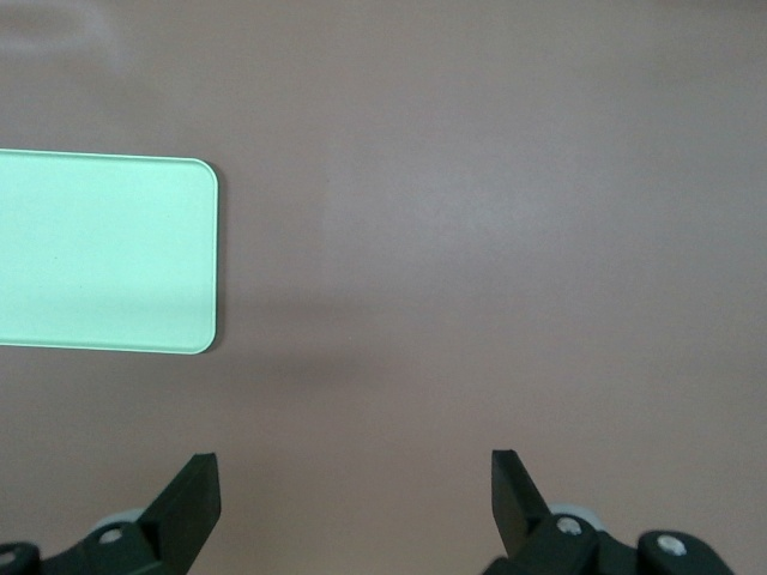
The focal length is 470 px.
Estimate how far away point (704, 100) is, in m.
0.613
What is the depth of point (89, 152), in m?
0.622
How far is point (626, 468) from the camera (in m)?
0.661
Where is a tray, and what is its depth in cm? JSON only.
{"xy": [108, 236], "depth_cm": 62.9}
